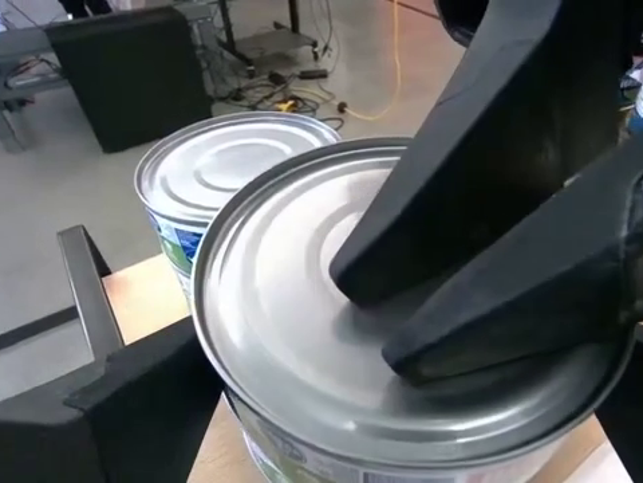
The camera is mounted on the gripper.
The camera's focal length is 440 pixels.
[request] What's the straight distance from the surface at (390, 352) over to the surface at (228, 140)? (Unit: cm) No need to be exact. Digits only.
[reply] 14
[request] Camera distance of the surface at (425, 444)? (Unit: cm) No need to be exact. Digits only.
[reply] 7
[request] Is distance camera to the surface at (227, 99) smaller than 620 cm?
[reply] Yep
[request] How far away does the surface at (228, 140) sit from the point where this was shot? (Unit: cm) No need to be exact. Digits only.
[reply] 19
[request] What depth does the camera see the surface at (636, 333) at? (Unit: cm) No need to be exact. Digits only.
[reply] 8
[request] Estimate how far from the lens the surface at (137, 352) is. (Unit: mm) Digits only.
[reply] 80
